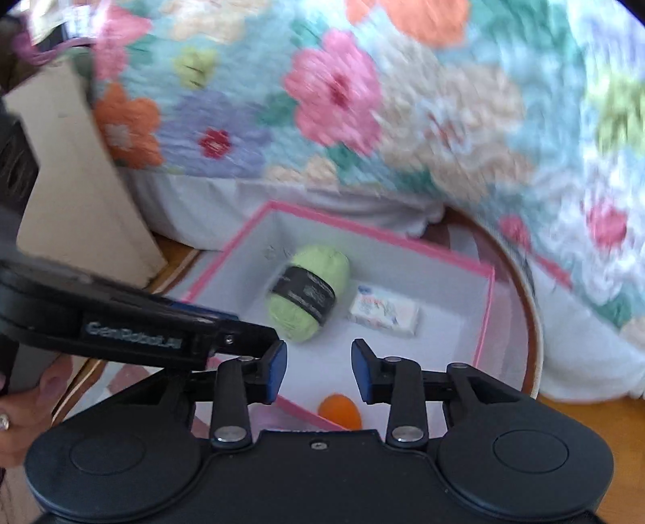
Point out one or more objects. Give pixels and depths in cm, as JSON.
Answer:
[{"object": "beige cabinet", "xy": [73, 194], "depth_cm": 27.3}, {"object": "box", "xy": [486, 306], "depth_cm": 25.4}]

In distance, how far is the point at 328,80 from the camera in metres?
0.281

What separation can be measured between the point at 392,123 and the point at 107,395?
48.7cm

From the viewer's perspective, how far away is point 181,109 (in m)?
0.310

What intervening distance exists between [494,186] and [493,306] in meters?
0.153

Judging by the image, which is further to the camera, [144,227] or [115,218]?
[144,227]

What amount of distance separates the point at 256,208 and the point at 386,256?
0.197 m

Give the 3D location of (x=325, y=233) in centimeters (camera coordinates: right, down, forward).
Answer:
(0.8, -5.5, 36.1)

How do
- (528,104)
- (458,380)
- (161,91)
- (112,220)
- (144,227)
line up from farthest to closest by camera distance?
(144,227) > (112,220) > (161,91) > (528,104) > (458,380)

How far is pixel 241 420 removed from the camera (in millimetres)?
62

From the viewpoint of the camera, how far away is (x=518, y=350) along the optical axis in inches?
11.08

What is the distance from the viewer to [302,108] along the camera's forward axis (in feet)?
1.063

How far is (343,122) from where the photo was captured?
0.994 ft

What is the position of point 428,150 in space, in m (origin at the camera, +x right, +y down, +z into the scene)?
(0.100, -0.118, 0.243)

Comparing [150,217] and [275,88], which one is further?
[150,217]

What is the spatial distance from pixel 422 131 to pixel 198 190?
1.056ft

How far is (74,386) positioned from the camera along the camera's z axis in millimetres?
333

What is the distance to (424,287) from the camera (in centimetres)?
34.6
